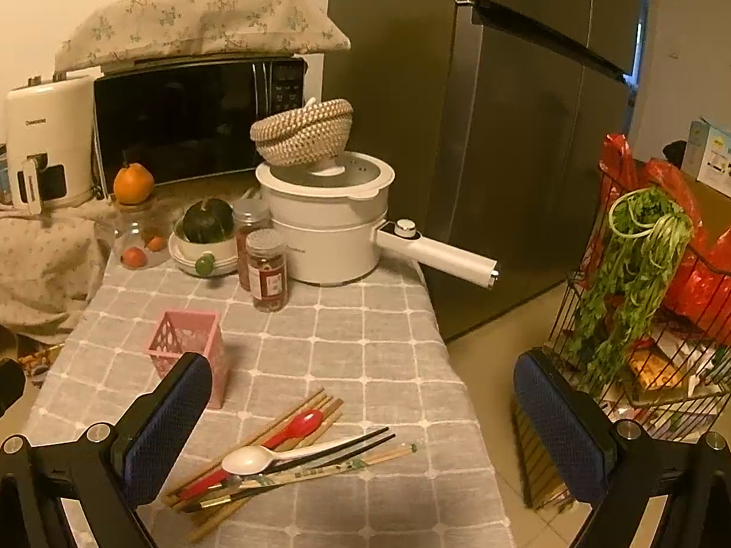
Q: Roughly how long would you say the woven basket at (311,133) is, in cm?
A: 16.4 centimetres
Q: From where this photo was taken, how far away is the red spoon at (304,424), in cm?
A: 36.9 centimetres
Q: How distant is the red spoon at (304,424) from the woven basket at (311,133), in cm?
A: 40.4 centimetres
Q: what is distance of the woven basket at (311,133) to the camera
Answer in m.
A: 0.524 metres
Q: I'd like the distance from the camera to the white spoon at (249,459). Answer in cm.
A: 31.2 centimetres
